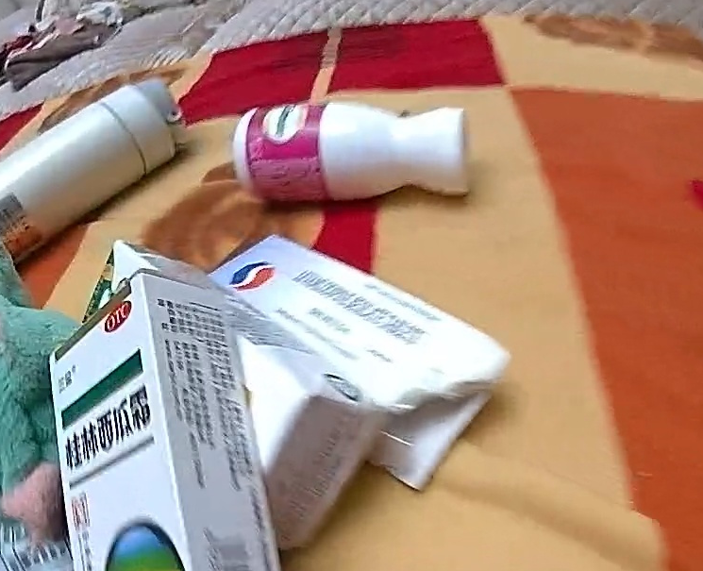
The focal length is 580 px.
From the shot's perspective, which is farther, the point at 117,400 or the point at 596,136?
the point at 596,136

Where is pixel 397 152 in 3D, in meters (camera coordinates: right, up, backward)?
(0.023, 0.061, -0.261)

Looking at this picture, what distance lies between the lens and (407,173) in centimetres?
26.6

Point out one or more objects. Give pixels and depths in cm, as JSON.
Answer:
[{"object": "medicine box", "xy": [182, 489], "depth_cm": 10.8}]

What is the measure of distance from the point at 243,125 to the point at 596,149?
0.184 m

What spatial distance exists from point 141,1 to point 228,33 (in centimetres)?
60.2

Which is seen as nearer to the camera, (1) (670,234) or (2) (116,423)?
(2) (116,423)

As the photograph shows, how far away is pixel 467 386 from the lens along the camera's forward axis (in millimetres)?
167

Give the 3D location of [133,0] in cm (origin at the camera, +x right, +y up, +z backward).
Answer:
(-56.6, 89.3, -152.2)

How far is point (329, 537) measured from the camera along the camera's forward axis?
158 mm

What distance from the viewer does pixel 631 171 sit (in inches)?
10.76

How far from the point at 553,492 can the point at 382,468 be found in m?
0.053

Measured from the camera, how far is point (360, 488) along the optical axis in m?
0.169

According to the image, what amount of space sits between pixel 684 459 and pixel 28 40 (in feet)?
5.979

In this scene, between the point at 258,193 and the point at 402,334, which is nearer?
the point at 402,334

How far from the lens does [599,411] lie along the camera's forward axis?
17.4 cm

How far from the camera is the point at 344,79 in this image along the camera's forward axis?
0.427m

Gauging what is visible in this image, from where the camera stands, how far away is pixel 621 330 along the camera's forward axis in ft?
0.650
